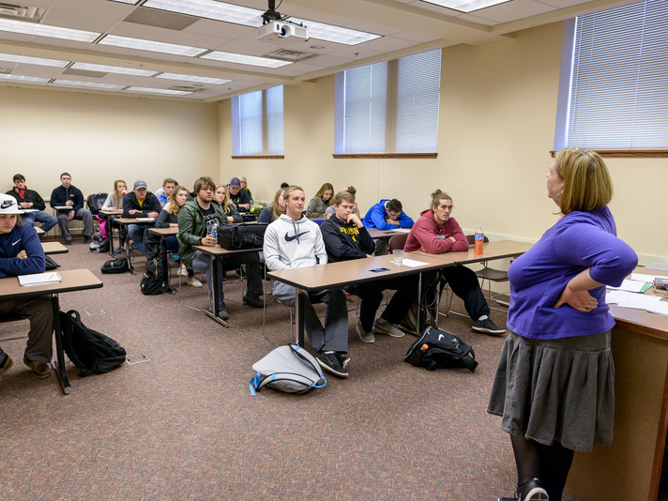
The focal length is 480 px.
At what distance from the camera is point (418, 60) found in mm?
6773

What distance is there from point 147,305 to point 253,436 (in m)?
3.06

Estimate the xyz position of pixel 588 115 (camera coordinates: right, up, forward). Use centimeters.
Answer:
(269, 142, 503)

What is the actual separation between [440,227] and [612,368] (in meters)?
2.82

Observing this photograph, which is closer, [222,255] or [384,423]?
[384,423]

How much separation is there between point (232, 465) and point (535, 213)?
4377 mm

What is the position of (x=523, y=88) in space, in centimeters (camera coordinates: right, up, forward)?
(216, 184, 541)

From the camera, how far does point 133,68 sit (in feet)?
25.3

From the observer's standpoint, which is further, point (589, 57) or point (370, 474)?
point (589, 57)

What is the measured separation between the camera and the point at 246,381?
3412 mm

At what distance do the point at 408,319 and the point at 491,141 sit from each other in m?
2.68

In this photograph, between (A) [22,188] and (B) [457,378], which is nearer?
(B) [457,378]

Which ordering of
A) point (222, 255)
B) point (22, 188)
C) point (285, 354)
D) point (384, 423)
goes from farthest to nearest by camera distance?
point (22, 188) > point (222, 255) > point (285, 354) > point (384, 423)

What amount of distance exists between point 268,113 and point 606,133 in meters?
6.95

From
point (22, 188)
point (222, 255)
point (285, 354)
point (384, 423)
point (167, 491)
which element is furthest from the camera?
point (22, 188)

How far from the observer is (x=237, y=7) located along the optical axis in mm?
4862

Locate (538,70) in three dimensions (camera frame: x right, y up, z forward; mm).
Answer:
(2257, 1977, 5242)

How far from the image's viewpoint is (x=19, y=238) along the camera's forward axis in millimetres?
3340

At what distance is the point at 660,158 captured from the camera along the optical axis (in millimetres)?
4481

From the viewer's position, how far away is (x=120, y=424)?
282 centimetres

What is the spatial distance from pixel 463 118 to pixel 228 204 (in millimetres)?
3220

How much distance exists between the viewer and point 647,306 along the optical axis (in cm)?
224

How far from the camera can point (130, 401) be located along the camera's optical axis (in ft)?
10.2
